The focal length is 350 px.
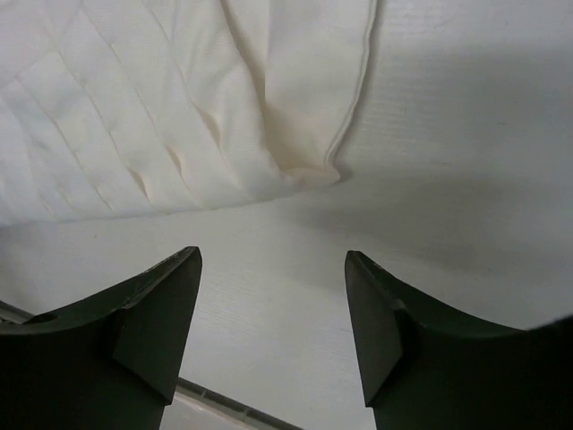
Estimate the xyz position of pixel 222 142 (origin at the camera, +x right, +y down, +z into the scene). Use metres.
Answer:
(-0.035, -0.042, 0.188)

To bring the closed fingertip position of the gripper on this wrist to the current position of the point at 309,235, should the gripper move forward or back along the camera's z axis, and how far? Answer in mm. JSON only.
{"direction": "forward", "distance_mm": 79}

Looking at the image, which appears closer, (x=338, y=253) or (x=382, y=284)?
(x=382, y=284)

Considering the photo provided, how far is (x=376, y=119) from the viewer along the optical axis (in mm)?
175

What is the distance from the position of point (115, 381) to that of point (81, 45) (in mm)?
217

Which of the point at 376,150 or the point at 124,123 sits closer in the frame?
the point at 376,150

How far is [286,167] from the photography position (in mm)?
194

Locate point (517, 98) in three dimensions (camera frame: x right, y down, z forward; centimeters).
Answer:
(9.7, -5.1, 14.6)

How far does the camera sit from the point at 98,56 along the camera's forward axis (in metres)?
0.212

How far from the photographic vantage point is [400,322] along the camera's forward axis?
8.0 centimetres

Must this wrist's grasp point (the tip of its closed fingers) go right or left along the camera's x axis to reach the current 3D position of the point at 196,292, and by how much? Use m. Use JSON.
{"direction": "left", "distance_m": 0.032}

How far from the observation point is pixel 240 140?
17.9 cm

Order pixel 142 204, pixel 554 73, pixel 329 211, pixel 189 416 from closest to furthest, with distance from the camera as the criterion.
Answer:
1. pixel 554 73
2. pixel 329 211
3. pixel 142 204
4. pixel 189 416

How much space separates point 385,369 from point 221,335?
0.867 ft

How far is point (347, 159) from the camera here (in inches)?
7.56

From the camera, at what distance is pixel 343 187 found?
7.92 inches

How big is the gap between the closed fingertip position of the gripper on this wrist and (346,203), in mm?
74

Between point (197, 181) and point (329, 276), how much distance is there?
0.349ft

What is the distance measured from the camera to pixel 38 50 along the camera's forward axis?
23.2cm

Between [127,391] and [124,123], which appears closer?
[127,391]

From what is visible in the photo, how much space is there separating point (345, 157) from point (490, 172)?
0.071 m

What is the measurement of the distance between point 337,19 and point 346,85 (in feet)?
0.097

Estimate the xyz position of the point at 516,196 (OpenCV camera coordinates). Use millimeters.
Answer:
(108, -11, 164)

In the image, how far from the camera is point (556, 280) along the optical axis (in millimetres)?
174

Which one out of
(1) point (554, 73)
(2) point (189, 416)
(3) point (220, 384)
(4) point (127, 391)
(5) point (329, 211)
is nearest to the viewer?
(4) point (127, 391)

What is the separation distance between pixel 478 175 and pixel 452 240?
39 millimetres

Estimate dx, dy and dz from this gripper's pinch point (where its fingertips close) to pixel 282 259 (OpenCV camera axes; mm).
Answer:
(3, 11, 100)
